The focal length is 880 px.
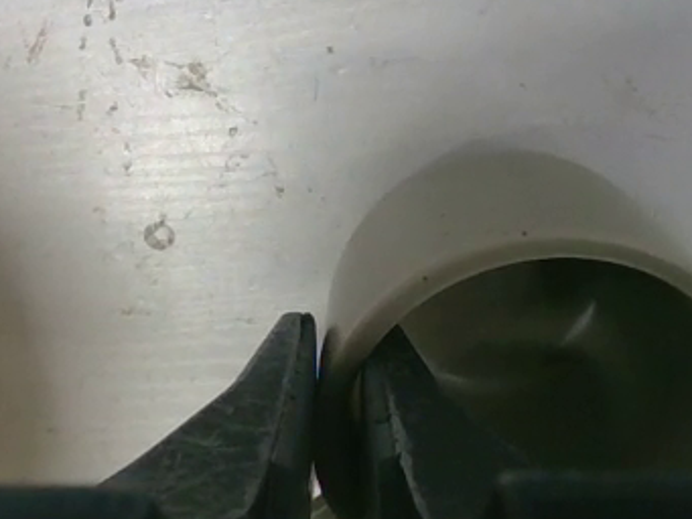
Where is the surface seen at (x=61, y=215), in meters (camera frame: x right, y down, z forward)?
(-0.058, -0.009, 0.179)

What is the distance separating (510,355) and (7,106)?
109 mm

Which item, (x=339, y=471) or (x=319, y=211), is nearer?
(x=339, y=471)

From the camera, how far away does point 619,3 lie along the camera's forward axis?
0.155m

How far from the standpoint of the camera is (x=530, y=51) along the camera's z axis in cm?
16.0

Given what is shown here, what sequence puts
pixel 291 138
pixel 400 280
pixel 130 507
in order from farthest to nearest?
pixel 291 138
pixel 400 280
pixel 130 507

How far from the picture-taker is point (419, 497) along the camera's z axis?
0.074 m

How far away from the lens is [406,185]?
16.5 cm

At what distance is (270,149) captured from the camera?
0.560 feet

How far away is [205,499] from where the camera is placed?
0.074 meters

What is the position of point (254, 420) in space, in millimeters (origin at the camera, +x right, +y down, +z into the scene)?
(-10, 18, 97)

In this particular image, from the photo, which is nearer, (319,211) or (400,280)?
(400,280)

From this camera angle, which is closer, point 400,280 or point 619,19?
point 400,280

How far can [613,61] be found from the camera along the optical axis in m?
0.160

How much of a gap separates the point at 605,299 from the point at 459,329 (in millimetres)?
29

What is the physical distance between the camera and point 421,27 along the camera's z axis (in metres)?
0.159

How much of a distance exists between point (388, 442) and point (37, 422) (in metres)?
0.135

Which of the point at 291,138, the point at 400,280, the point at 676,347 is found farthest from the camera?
the point at 291,138

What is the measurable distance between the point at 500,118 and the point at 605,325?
0.142 ft

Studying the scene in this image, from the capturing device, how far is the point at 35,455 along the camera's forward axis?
20.7cm

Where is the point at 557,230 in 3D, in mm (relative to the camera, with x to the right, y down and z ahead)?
(28, -4, 118)

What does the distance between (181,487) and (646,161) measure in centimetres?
12.2

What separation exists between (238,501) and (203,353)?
12.0 centimetres
